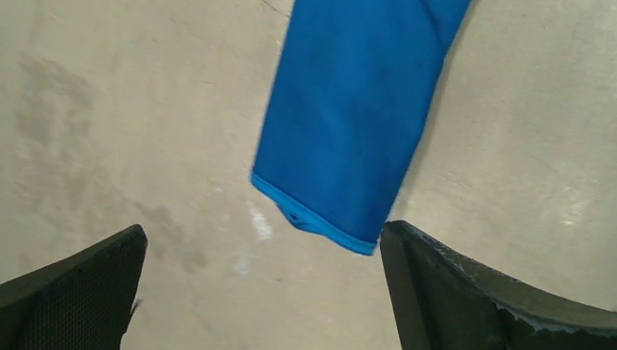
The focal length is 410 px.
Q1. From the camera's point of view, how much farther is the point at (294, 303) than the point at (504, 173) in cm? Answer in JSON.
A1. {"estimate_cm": 6.3}

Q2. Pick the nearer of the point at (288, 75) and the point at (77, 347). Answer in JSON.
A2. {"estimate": "point at (77, 347)"}

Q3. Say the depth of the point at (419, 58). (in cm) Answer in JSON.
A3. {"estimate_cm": 21.3}

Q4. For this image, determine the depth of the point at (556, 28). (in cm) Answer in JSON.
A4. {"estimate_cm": 20.8}

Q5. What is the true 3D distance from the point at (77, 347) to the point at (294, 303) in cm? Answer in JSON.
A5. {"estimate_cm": 20.8}

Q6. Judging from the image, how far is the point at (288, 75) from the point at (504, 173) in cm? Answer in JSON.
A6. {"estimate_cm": 13.3}

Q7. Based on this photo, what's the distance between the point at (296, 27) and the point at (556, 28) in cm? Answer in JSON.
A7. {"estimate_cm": 13.3}

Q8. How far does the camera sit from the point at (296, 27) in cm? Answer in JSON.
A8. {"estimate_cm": 22.2}

